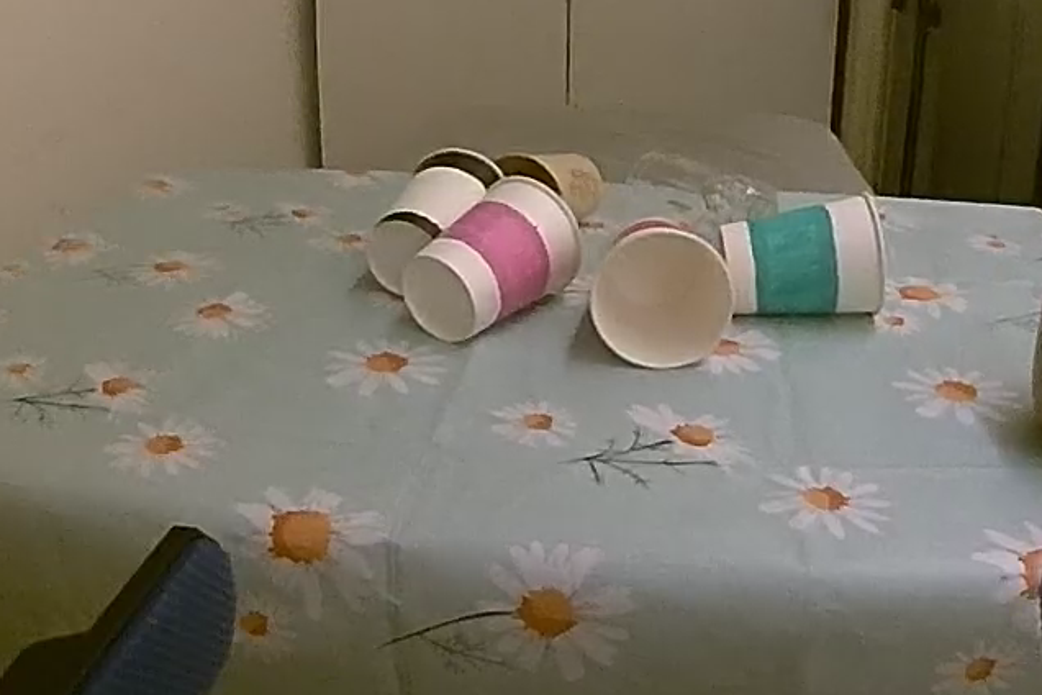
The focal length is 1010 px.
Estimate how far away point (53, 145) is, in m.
1.123
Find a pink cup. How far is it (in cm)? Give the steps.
Pixel: (510, 249)
Opposite edges: (422, 328), (566, 205)
Size in the image = √((566 - 422)² + (328 - 205)²) = 189 px
Physical size ≈ 11.1 cm
Depth = focal length · physical size / size in the image = 1010 · 11.1 / 189 = 59.3 cm
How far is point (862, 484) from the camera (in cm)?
43.2
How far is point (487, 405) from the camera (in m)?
0.495
